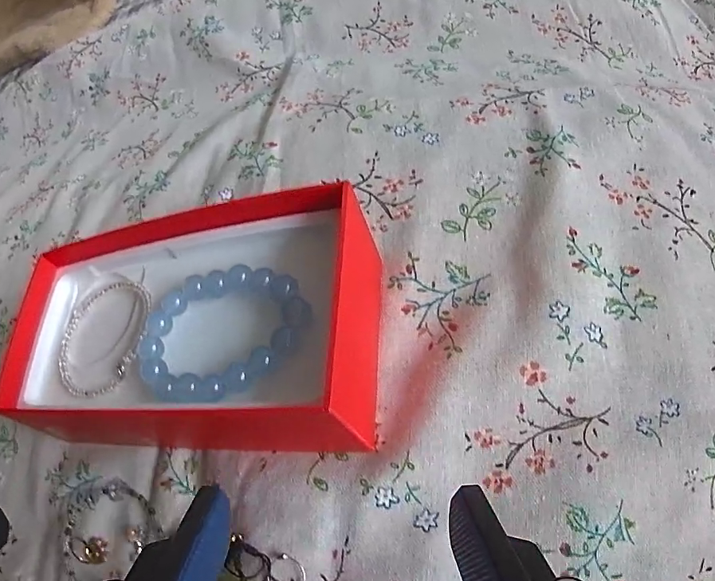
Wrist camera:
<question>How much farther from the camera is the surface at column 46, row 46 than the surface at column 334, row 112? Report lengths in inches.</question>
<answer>4.9 inches behind.</answer>
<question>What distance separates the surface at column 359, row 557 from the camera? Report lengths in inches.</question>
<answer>The surface at column 359, row 557 sits about 6.7 inches away.</answer>
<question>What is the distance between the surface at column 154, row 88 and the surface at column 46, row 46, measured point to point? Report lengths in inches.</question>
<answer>About 7.1 inches apart.</answer>
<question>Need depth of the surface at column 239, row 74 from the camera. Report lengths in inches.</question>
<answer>15.4 inches, roughly.</answer>
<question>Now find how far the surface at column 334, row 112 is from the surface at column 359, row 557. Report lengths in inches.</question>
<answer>Somewhere around 10.2 inches.</answer>
